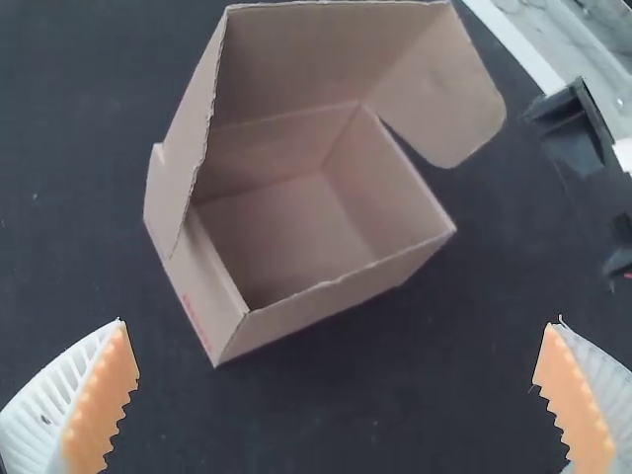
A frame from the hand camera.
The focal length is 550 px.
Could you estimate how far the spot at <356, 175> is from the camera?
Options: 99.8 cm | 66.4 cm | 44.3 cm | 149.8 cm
44.3 cm
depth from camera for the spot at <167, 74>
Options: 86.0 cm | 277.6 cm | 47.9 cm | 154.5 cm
47.9 cm
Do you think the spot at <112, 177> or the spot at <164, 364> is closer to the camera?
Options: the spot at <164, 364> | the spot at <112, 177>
the spot at <164, 364>
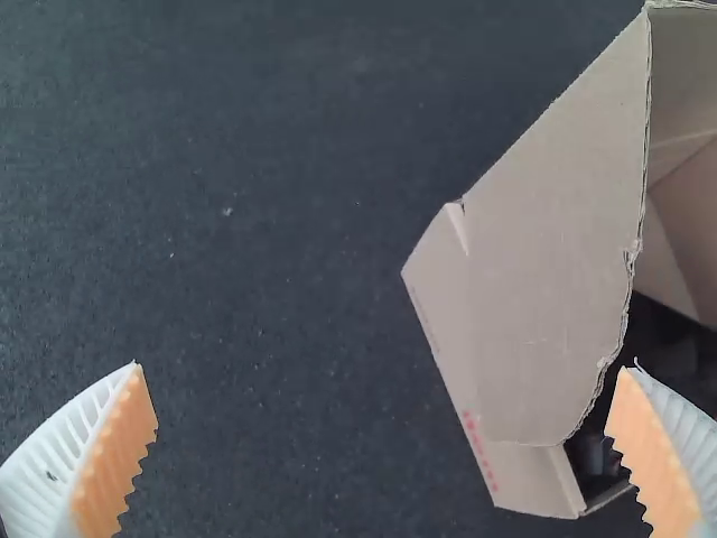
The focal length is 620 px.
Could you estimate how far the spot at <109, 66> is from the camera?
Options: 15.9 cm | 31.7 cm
31.7 cm
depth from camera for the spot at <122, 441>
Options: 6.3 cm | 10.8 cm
10.8 cm
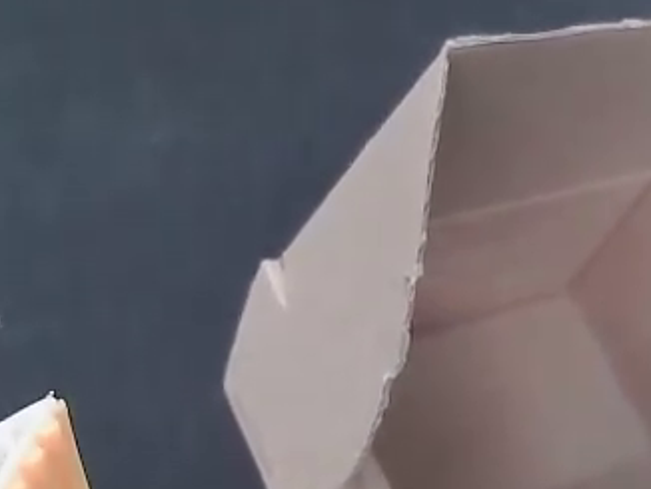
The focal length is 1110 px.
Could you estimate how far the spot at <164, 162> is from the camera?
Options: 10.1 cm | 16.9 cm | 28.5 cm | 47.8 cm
47.8 cm
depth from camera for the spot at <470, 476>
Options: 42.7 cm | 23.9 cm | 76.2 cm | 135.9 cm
42.7 cm
